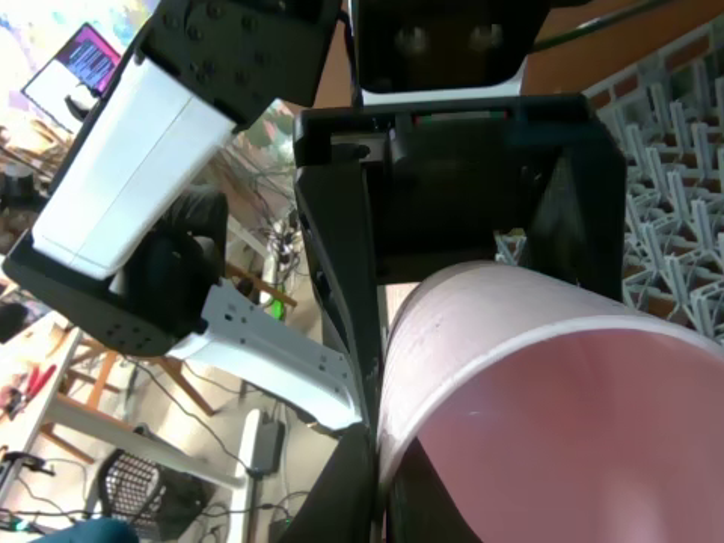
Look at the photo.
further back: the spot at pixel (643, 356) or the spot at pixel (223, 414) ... the spot at pixel (223, 414)
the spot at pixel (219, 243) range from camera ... 188.6cm
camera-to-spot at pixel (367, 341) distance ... 13.2cm
